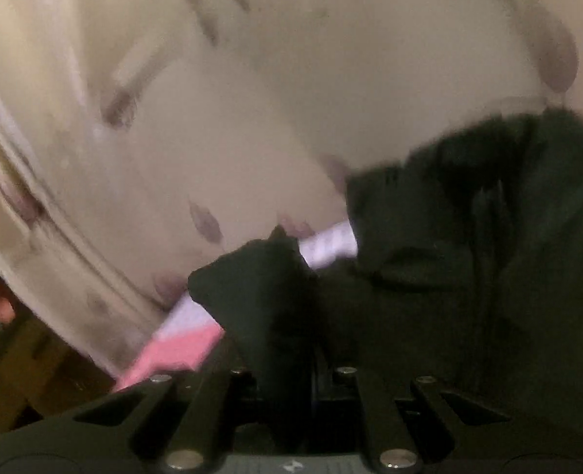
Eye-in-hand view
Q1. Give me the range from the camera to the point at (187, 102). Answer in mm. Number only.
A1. 445

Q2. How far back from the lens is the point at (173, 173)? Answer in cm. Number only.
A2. 50.9

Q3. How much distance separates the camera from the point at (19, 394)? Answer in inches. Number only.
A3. 25.9

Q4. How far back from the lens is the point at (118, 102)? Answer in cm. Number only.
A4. 45.6

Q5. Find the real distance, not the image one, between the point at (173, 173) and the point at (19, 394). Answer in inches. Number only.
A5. 28.1

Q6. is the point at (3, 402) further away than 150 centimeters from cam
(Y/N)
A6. N

